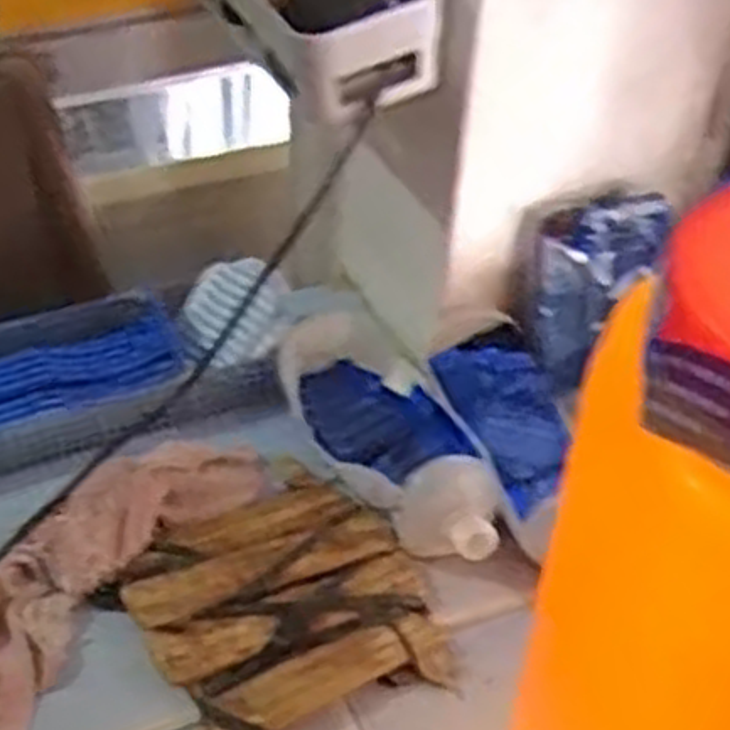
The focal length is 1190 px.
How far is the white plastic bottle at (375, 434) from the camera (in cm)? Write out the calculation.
Edges: (298, 320), (481, 561)
True size ~ 22.3 cm
Apparent size = sqrt((481 - 298)**2 + (561 - 320)**2) = 303 px
Depth = focal length * true size / apparent size = 1190 * 22.3 / 303 = 87.6 cm
